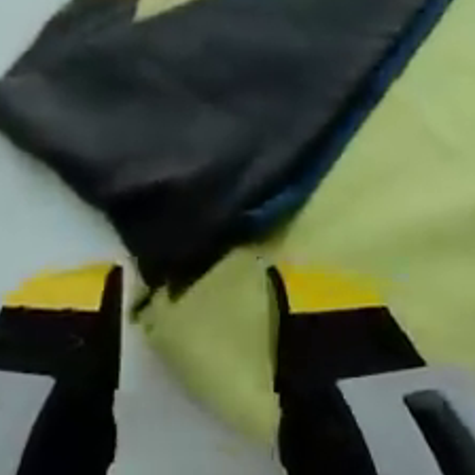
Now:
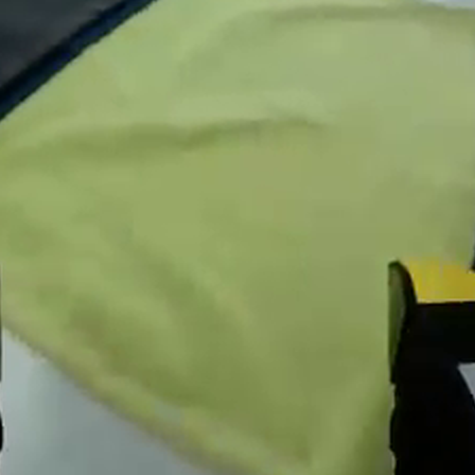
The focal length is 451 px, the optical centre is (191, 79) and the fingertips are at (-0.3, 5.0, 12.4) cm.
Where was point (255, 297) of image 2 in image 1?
out of view
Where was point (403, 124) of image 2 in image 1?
out of view
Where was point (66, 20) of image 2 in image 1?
[353, 46]
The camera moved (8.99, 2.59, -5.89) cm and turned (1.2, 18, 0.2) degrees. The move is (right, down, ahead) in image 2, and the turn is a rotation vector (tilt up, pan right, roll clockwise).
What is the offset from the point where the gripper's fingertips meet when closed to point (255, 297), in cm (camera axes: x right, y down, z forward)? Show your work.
Same point in image 1: out of view, so can't triangulate
Depth ~ 16.0 cm
Right of the camera ~ 2.5 cm
Down from the camera ~ 8.5 cm
Offset = (right, down, depth) - fingertips = (2.5, 8.5, 16.0) - (-0.3, 5.0, 12.4) = (2.8, 3.5, 3.6) cm
Between the fingers? no
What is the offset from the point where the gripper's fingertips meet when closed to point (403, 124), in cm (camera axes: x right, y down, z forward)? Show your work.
Same point in image 1: out of view, so can't triangulate
Depth ~ 23.3 cm
Right of the camera ~ 12.0 cm
Down from the camera ~ 2.5 cm
Offset = (right, down, depth) - fingertips = (12.0, 2.5, 23.3) - (-0.3, 5.0, 12.4) = (12.3, -2.5, 10.9) cm
Between the fingers? no
